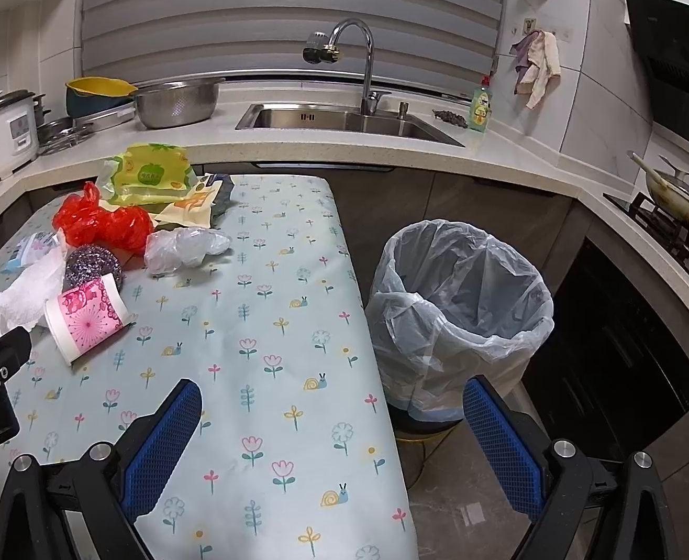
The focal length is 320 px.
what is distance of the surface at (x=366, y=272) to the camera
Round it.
84 cm
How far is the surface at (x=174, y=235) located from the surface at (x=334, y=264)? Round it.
19 cm
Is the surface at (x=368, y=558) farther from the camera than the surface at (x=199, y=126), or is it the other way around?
the surface at (x=199, y=126)
